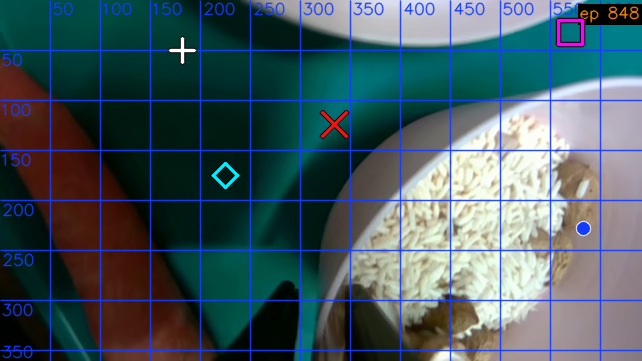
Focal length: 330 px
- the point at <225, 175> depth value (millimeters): 98
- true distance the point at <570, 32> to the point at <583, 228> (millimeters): 67
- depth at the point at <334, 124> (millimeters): 100
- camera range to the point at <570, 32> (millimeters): 104
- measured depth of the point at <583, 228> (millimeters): 115
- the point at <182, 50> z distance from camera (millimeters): 85
